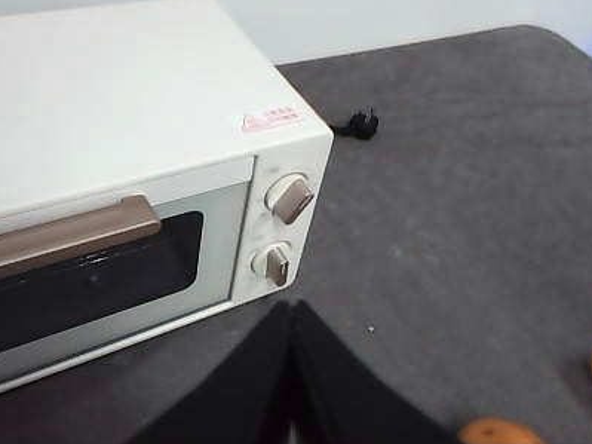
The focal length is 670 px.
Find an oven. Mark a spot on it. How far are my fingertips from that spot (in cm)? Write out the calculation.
Where the fingertips would meet: pixel (295, 350), depth ≈ 12.3 cm
Oven: pixel (28, 159), depth ≈ 40.5 cm
Forward = object depth - fingertip depth = 40.5 - 12.3 = 28.2 cm
Right of the fingertips ≈ -15.8 cm
Down from the fingertips ≈ -4.7 cm
Total distance = √(forward² + right² + down²) = √(28.2² + (-15.8)² + (-4.7)²) = 32.7 cm
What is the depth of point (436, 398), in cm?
56.8
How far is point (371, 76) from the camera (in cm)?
93.2
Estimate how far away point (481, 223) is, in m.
0.741
